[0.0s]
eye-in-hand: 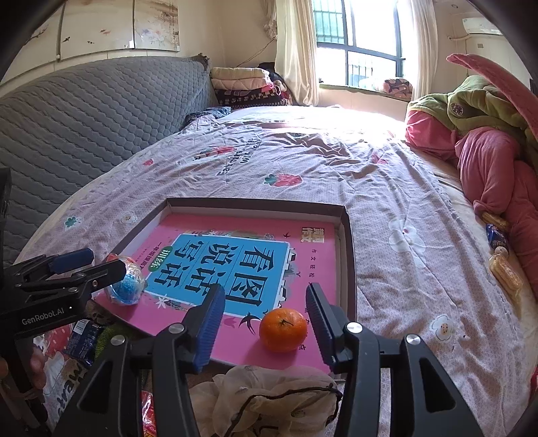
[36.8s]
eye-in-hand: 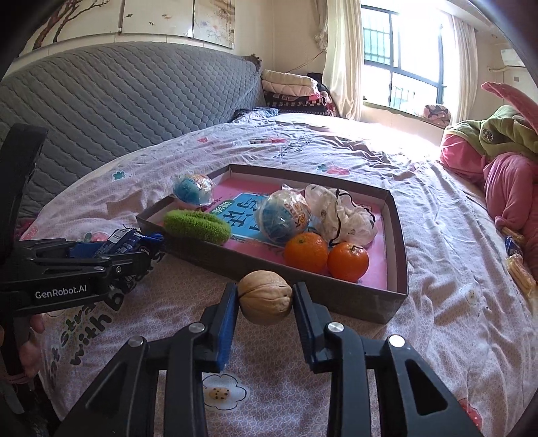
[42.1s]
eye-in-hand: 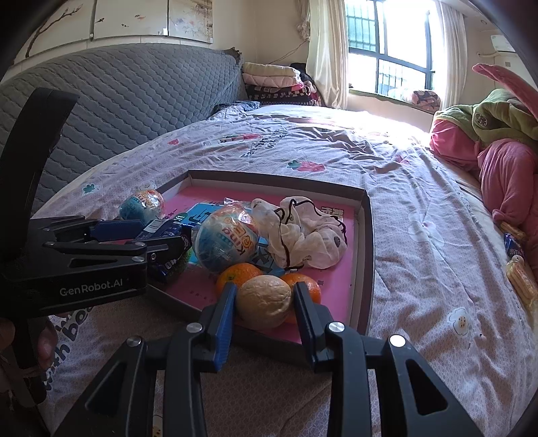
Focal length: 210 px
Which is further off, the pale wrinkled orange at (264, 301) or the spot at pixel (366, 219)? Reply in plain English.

My answer is the spot at pixel (366, 219).

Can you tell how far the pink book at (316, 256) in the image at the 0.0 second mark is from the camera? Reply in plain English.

It's roughly 9.5 inches from the lens.

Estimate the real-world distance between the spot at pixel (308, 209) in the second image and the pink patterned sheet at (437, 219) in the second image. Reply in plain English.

About 10.7 inches.

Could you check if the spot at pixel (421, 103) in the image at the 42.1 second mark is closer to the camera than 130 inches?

Yes.

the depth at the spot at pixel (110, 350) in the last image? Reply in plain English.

4.7 inches from the camera.

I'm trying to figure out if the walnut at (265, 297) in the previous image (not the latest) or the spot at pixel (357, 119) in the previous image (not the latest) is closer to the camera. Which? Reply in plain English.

The walnut at (265, 297) in the previous image (not the latest) is nearer.

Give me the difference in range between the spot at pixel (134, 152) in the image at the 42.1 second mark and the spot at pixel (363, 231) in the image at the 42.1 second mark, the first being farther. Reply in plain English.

That's about 14.2 inches.

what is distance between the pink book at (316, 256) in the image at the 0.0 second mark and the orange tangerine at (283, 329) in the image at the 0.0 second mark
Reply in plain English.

Approximately 4.7 inches.

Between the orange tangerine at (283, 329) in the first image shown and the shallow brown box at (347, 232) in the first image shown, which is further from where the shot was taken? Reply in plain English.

The shallow brown box, it's more distant.

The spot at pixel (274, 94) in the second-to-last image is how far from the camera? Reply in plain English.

63.0 inches from the camera.

